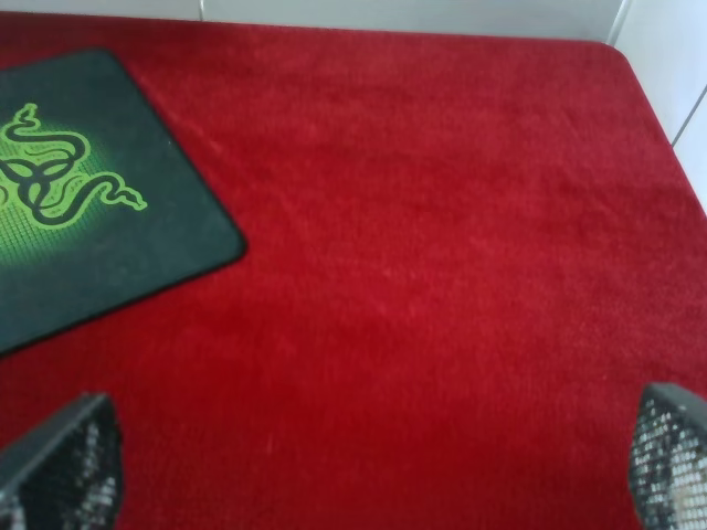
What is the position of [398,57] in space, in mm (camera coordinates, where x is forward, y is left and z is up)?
(622, -39, 191)

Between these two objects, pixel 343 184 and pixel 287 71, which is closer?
pixel 343 184

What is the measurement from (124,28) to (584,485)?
535 mm

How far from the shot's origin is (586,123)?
0.582m

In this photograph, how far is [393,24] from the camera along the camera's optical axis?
648 millimetres

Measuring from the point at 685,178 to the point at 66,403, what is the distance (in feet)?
1.580

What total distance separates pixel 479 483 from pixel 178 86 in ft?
1.314

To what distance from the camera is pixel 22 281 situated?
0.432 metres

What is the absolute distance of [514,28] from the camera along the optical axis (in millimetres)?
658

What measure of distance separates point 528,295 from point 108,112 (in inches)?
13.96

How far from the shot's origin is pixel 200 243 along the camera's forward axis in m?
0.463

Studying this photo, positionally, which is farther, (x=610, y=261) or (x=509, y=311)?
(x=610, y=261)

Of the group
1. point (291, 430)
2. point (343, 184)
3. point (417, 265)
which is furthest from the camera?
point (343, 184)

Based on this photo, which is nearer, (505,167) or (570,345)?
(570,345)

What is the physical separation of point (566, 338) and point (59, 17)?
523mm

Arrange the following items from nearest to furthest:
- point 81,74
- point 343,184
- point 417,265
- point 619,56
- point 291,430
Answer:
point 291,430
point 417,265
point 343,184
point 81,74
point 619,56

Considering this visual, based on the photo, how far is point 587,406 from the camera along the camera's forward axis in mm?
409

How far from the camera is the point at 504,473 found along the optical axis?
0.378 m

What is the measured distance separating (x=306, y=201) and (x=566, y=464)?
0.826 ft

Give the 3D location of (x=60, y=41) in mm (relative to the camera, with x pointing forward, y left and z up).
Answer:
(597, 260, 197)

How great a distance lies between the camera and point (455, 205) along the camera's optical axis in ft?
1.667

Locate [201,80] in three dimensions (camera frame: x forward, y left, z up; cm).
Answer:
(58.0, 13.2, 15.9)

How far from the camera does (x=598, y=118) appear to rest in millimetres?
588
